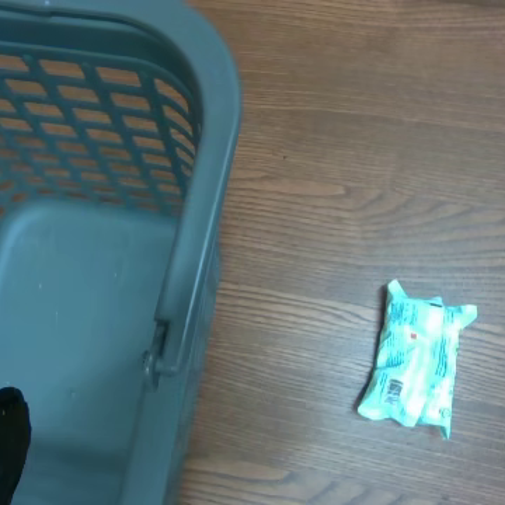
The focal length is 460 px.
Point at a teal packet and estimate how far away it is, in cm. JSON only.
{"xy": [408, 394], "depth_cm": 39.8}
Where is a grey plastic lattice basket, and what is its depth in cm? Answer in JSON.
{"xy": [25, 121], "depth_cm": 32.0}
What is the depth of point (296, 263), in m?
0.464
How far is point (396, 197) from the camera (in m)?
0.476
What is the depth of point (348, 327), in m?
0.445
